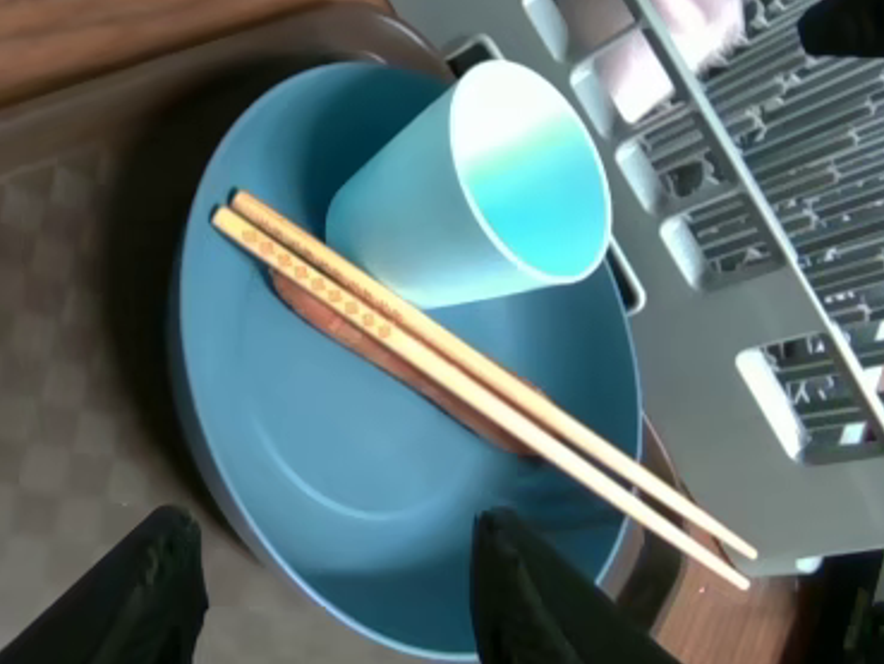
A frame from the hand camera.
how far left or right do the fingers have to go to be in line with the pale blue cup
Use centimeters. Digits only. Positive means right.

+4.2

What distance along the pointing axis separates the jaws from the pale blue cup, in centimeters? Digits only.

14.3

